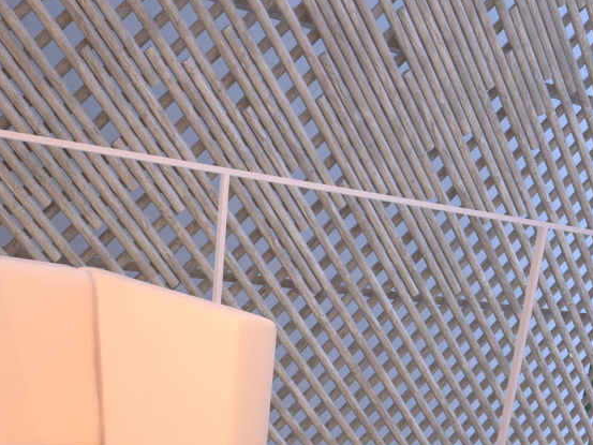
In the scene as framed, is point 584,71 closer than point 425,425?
No

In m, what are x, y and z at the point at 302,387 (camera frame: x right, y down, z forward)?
(0.03, 0.77, 4.61)

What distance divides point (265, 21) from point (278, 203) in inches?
19.2

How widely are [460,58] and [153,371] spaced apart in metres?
2.99

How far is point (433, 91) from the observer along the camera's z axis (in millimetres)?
3490

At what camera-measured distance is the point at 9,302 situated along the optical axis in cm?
82

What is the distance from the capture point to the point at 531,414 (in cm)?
380

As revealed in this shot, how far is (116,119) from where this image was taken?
2.94 metres

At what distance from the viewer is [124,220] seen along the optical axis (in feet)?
9.66

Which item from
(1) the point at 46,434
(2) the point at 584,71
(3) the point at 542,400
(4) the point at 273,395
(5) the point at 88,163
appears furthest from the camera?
(2) the point at 584,71

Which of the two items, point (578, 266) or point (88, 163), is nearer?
point (88, 163)

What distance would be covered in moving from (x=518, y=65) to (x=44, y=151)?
5.75 feet

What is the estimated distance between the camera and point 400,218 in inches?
138

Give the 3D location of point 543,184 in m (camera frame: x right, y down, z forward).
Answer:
(0.94, -0.13, 3.75)

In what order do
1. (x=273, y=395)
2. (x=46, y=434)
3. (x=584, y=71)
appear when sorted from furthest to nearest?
(x=584, y=71), (x=273, y=395), (x=46, y=434)

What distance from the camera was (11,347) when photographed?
2.66ft

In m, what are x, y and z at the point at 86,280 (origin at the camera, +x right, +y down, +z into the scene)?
(-0.19, 0.05, 0.86)

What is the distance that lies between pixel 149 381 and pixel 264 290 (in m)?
2.57

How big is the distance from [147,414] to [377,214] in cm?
276

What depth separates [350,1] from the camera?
331cm

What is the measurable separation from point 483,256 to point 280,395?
2047 mm

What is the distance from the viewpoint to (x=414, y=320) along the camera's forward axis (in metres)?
3.49
